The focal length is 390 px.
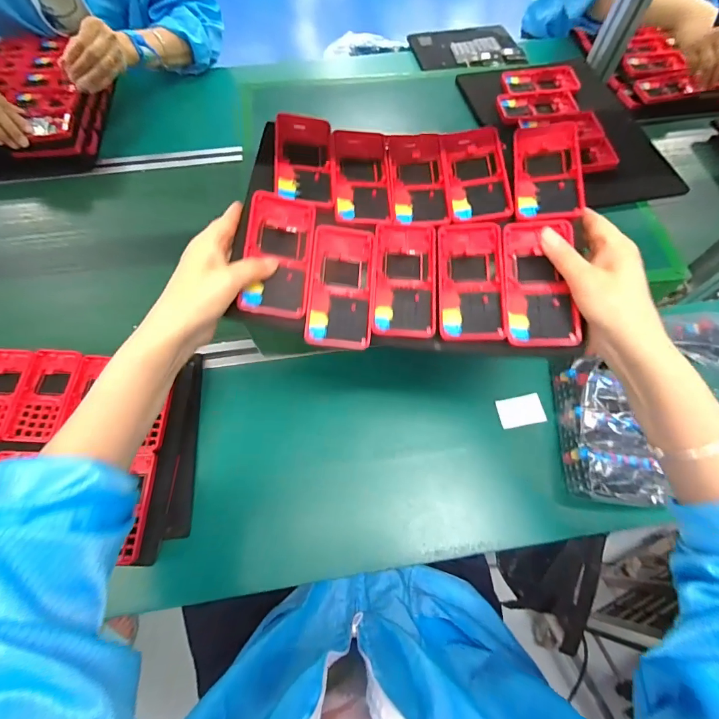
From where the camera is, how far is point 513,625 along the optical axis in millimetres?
1111

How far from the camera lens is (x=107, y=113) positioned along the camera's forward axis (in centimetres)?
82.5

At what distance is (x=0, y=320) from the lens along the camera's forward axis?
668mm

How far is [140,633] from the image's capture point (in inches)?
42.14

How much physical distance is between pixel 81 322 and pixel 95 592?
66.1 cm

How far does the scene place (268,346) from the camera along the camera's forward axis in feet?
1.794

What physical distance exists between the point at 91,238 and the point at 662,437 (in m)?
0.940

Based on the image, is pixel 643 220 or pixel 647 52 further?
pixel 647 52

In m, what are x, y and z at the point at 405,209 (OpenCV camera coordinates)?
(0.050, -0.161, 0.414)

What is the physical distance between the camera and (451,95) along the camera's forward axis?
2.229ft

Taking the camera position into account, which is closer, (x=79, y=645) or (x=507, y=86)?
(x=79, y=645)

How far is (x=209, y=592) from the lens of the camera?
1.762 ft

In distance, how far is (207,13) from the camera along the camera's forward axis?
86.0 centimetres

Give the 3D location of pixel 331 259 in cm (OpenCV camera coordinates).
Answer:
(-2.9, -10.1, 39.0)

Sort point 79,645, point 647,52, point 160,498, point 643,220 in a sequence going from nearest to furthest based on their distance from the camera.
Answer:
point 79,645 → point 160,498 → point 643,220 → point 647,52

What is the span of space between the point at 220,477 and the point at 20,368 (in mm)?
300

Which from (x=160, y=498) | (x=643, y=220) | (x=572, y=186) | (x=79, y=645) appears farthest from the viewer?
(x=643, y=220)

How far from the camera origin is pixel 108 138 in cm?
83.0

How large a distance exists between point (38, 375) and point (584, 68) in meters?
1.053

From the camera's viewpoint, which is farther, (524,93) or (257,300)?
(524,93)

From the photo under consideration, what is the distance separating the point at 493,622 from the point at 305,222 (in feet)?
1.927

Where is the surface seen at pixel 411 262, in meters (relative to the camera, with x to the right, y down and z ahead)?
(0.054, -0.100, 0.401)

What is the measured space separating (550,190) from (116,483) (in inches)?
18.71
